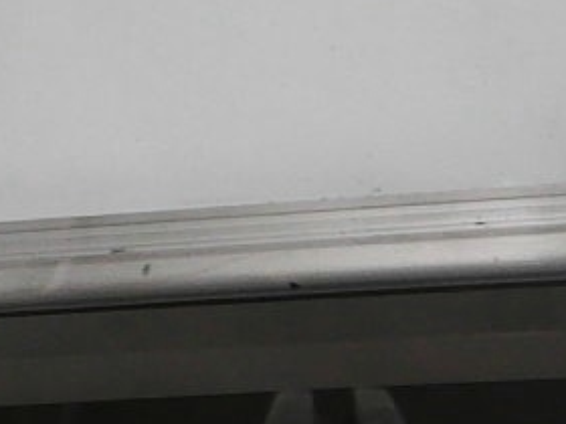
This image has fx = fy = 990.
Q1. the depth at pixel column 480, row 168? No need to be exact.
A1. Roughly 21 cm.

Q2. How far back from the lens is pixel column 29, row 188? No need to be exact.
A2. Roughly 23 cm.

Q3. Need depth of pixel column 407, row 154 from the camera. No need to be exact.
A3. Roughly 22 cm.

Q4. Compute the depth of pixel column 506, row 217 in camera coordinates. No need to be exact.
A4. Roughly 21 cm.

Q5. From this vantage point, how far off is the rail at column 330, row 253? No need to be exact.
A5. Roughly 22 cm.

